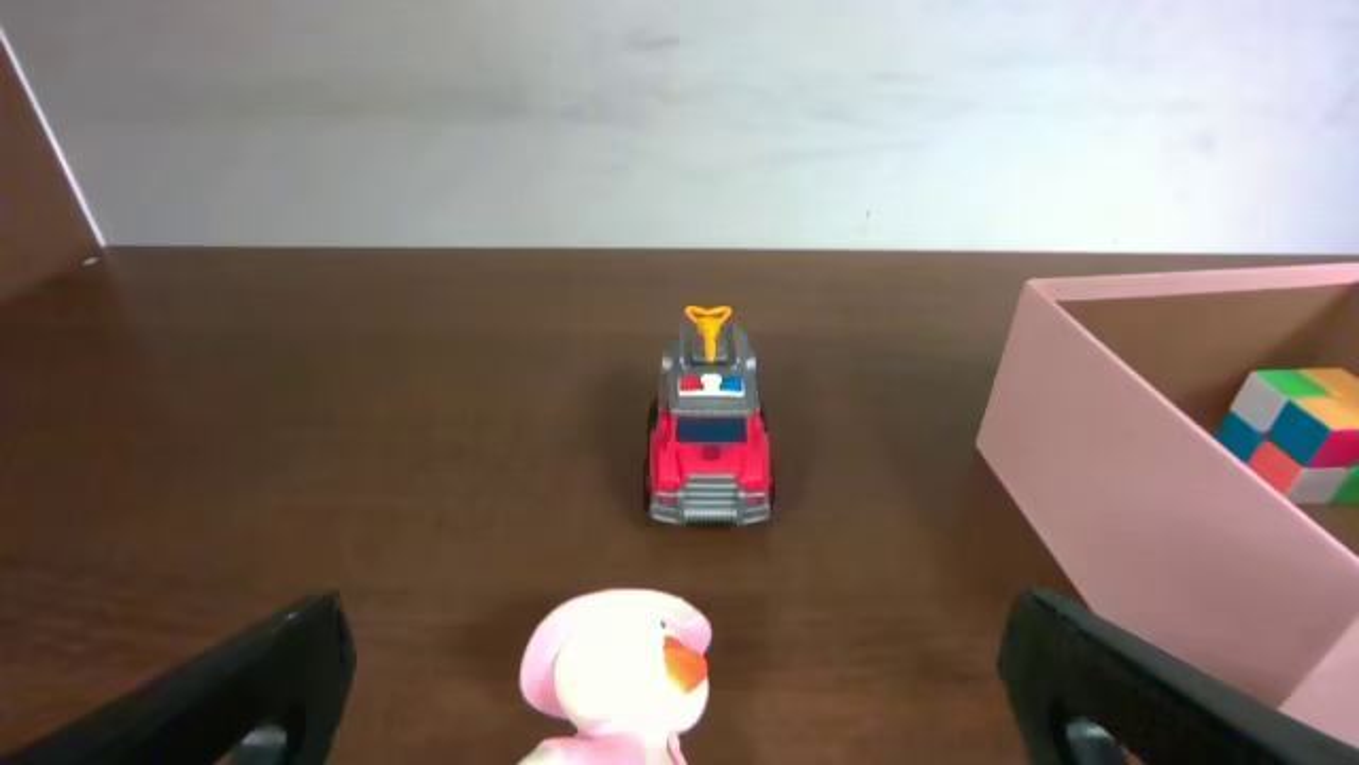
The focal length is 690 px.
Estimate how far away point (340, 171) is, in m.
0.601
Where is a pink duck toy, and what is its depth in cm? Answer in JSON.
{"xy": [616, 666], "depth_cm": 22.9}
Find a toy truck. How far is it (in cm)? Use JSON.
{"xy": [710, 466], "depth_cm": 32.4}
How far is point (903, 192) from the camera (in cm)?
59.5
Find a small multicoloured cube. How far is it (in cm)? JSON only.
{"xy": [1289, 426], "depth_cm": 34.0}
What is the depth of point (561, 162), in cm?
59.1
